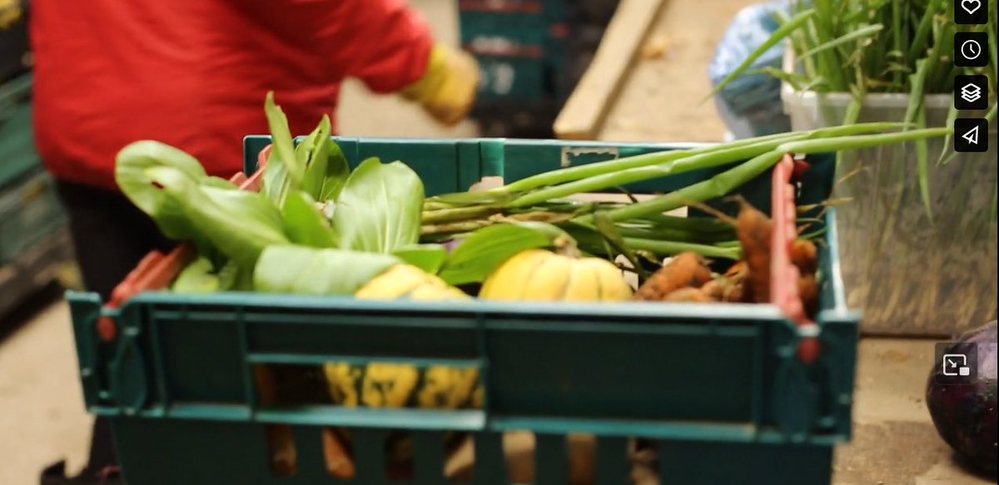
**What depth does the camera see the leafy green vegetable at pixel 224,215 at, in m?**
1.369 m

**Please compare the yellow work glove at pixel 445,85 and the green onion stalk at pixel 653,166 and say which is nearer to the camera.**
The green onion stalk

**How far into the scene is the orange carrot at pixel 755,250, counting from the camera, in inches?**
52.7 in

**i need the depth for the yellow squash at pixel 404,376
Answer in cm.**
131.2 cm

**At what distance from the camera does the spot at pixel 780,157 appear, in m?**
1.484 m

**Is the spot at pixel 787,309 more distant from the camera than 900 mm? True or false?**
True

